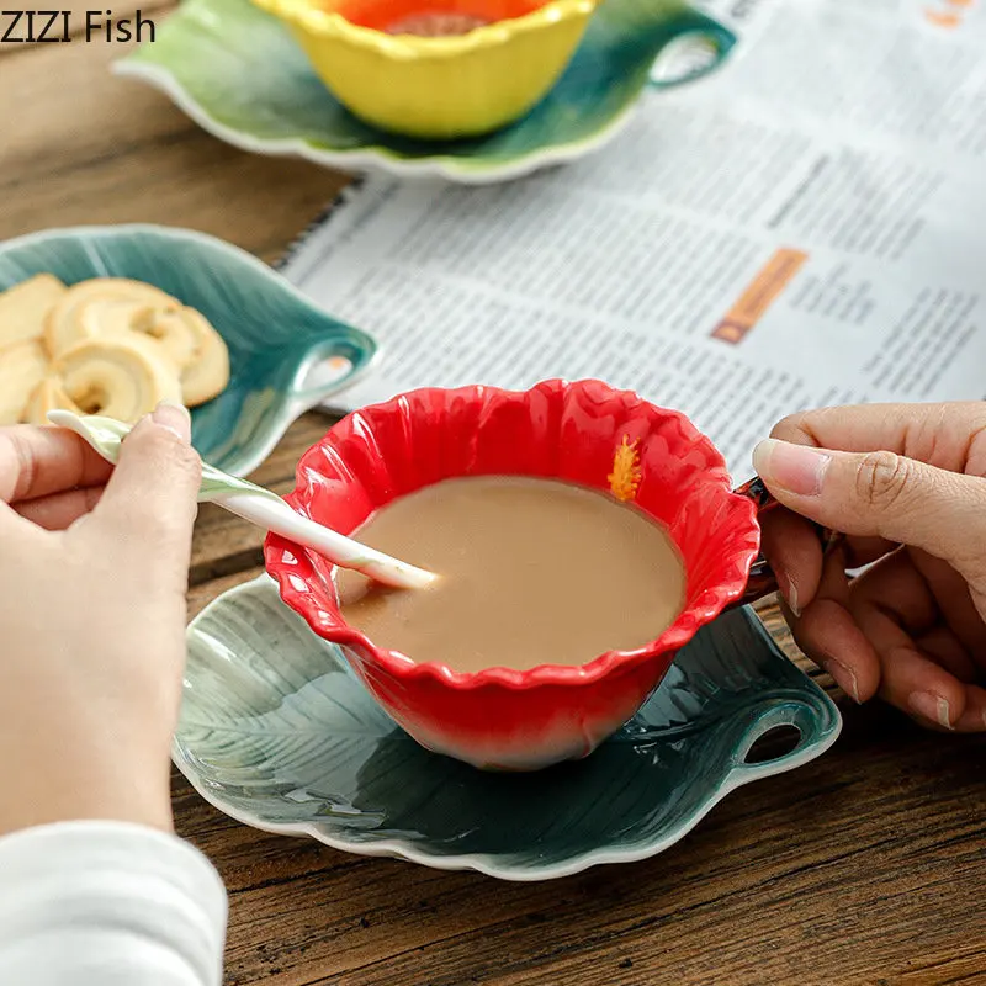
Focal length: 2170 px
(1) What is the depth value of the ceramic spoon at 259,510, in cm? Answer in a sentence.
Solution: The ceramic spoon at 259,510 is at a depth of 51.2 centimeters.
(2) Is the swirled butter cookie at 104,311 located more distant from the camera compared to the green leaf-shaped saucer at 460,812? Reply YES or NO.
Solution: YES
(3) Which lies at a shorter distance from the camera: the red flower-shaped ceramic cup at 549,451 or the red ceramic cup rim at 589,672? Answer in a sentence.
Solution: Comparing the red flower-shaped ceramic cup at 549,451 and the red ceramic cup rim at 589,672, the smaller distance from the camera belongs to the red ceramic cup rim.
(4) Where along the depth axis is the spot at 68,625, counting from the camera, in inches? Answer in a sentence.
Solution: The camera is separated from the spot at 68,625 by 18.1 inches.
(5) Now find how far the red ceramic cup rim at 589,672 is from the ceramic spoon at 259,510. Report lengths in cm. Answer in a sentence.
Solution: The estimated distance from the red ceramic cup rim at 589,672 to the ceramic spoon at 259,510 is 8.9 centimeters.
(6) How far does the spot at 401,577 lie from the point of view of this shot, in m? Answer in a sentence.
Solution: From where the picture was taken, the spot at 401,577 is about 0.529 meters away.
